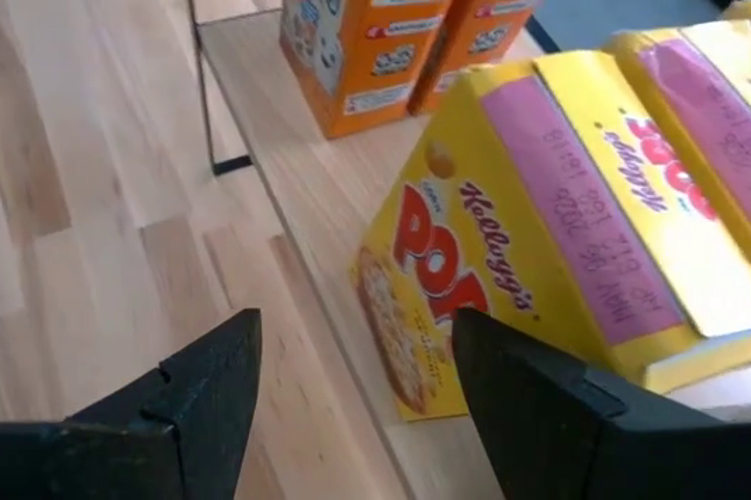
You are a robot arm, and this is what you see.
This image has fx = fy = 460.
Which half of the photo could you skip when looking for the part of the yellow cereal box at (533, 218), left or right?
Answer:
left
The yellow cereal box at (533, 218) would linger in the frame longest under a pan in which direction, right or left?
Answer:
right
